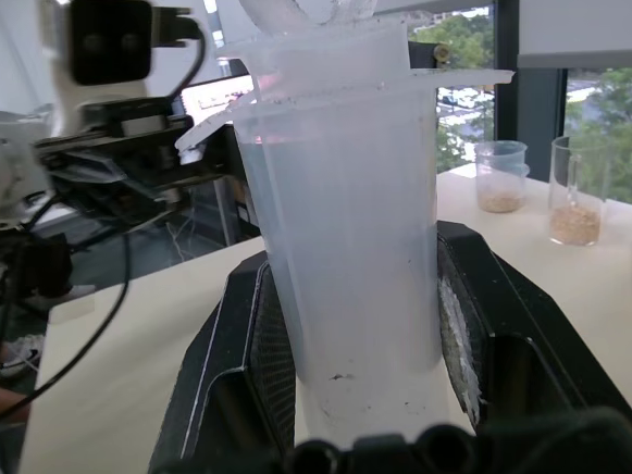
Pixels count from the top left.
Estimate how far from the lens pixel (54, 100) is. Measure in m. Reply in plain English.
The distance from the camera to pixel (54, 100) is 0.194m.
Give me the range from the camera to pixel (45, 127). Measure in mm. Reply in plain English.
From where the picture was taken, pixel (45, 127) is about 233mm away.
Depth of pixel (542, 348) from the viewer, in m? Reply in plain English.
Pixel (542, 348) is at a depth of 0.061m.
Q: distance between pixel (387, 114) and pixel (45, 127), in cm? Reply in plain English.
The segment joining pixel (387, 114) and pixel (45, 127) has a length of 23.4cm.
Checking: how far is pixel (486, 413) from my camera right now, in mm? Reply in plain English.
Pixel (486, 413) has a depth from the camera of 66mm.
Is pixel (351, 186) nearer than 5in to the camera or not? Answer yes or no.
Yes
